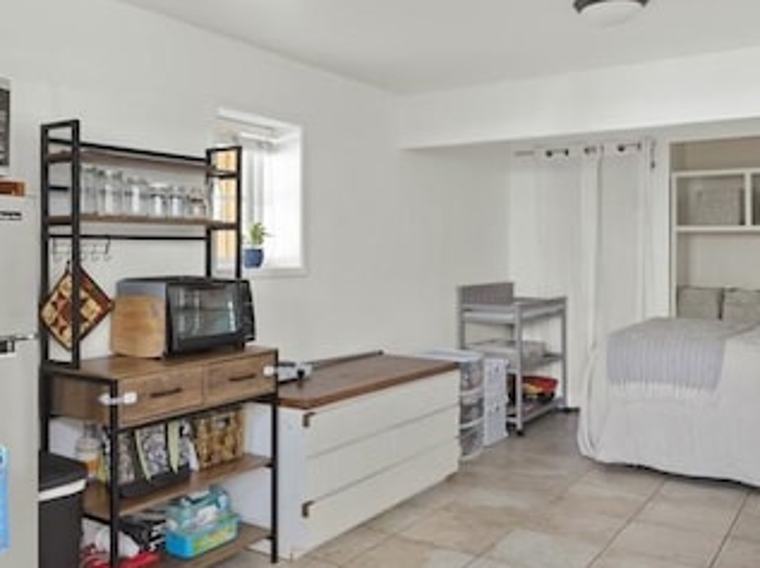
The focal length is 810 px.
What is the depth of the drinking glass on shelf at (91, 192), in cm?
301.8
